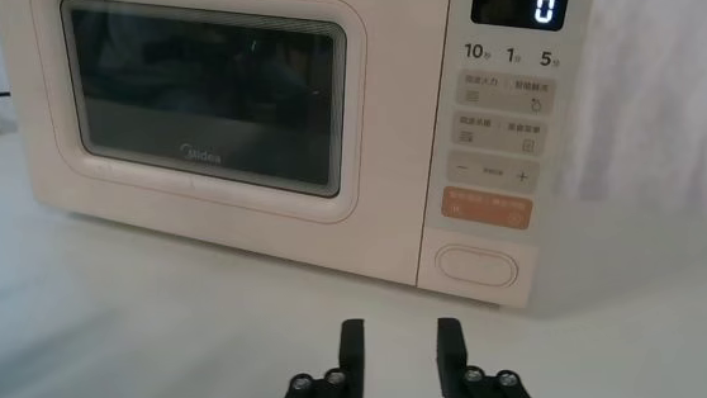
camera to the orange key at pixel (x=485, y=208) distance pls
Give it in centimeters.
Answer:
Its depth is about 33.1 centimeters.
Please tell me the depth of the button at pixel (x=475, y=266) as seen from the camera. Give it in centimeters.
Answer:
It's roughly 34.9 centimeters from the lens.
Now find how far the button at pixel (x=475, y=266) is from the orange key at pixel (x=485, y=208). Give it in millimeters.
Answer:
About 46 millimeters.
